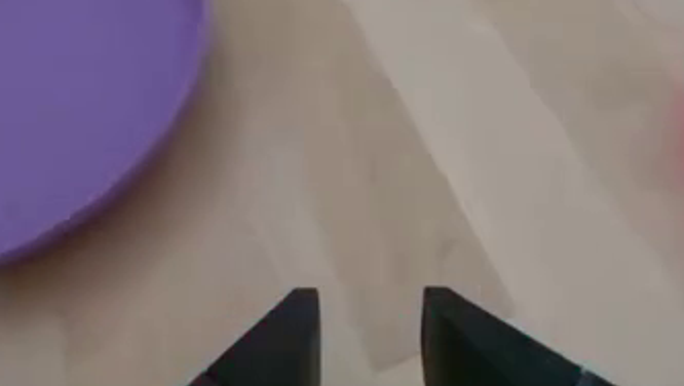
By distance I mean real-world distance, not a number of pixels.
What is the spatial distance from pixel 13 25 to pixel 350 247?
182 millimetres

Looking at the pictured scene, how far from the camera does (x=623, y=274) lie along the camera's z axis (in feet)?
0.696

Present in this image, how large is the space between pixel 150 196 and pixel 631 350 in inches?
6.54

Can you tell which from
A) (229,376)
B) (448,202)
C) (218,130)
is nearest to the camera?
(229,376)

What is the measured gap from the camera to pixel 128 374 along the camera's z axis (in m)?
0.206

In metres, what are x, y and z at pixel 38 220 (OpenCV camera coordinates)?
(-0.108, 0.010, 0.228)

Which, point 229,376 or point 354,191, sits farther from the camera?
point 354,191

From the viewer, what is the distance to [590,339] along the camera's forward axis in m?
0.203

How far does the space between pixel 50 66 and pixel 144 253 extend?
99 mm

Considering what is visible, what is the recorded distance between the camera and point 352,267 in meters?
0.219

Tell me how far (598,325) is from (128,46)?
203 mm

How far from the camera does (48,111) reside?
255mm

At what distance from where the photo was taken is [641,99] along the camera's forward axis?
243 millimetres

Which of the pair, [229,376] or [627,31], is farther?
[627,31]

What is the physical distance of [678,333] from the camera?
20.2 centimetres

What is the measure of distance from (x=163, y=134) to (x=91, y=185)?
35 millimetres

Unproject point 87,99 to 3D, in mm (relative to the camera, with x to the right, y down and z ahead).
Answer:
(-101, -37, 256)

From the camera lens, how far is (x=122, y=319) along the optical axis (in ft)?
0.704

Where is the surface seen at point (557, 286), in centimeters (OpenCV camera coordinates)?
(6.7, 2.9, 21.2)

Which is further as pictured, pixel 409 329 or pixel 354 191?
pixel 354 191

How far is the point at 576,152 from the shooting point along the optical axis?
23.4 cm

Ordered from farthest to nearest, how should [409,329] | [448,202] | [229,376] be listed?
[448,202], [409,329], [229,376]

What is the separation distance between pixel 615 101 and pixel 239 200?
139 millimetres
